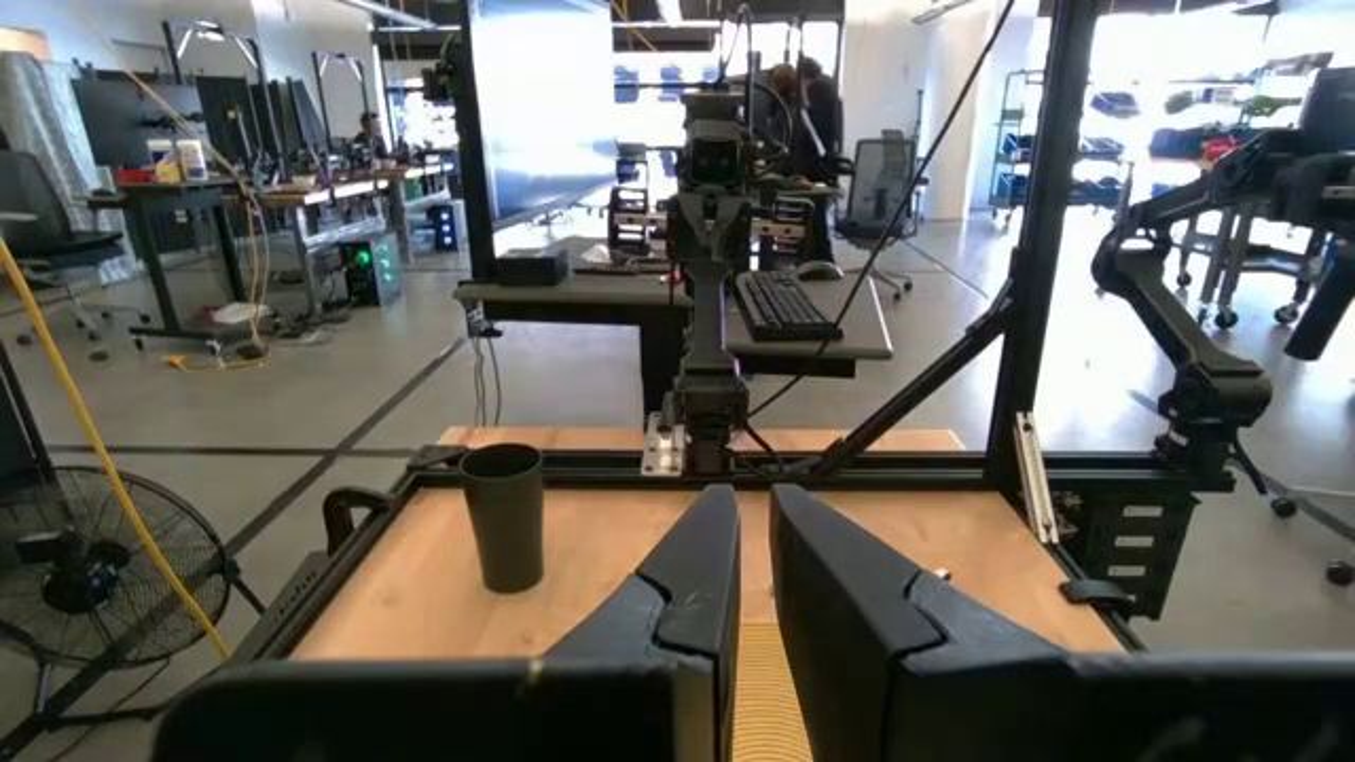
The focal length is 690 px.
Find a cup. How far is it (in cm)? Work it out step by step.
Location: (500, 466)
Opposite edges: (500, 446), (512, 591)
Span in the image = √((512 - 500)² + (591 - 446)²) = 145 px
Actual span ≈ 14.0 cm
Distance from the camera = focal length × actual span / span in the image = 690 × 14.0 / 145 = 66.6 cm
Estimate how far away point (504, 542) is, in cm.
63.7
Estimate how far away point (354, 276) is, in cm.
462.5
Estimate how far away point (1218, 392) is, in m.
0.772
